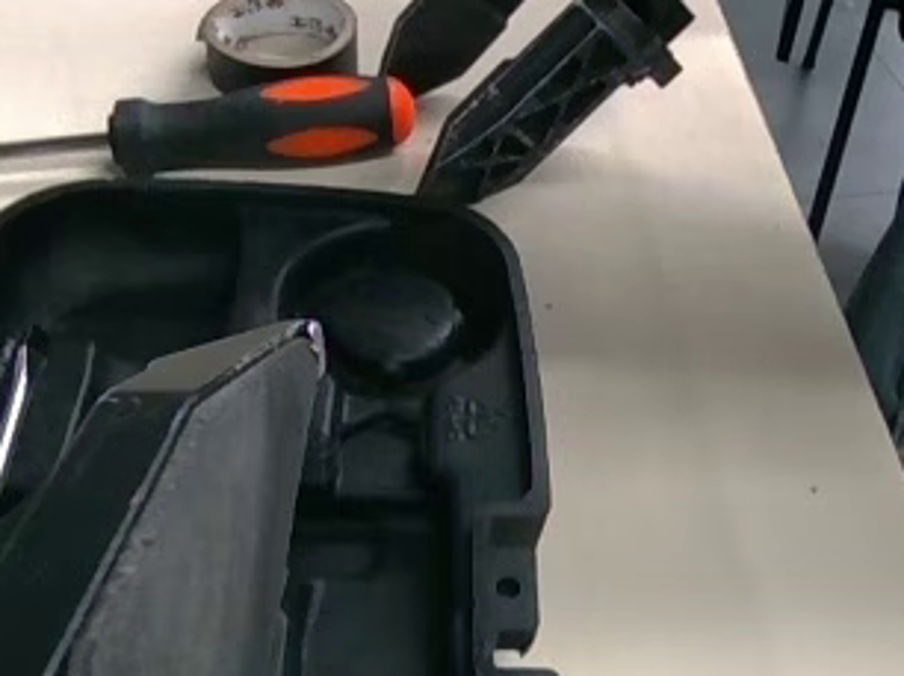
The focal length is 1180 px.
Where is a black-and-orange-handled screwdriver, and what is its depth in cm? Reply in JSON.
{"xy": [314, 116], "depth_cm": 35.9}
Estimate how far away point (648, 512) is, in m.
0.28
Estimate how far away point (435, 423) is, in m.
0.27
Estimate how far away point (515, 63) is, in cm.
34.6
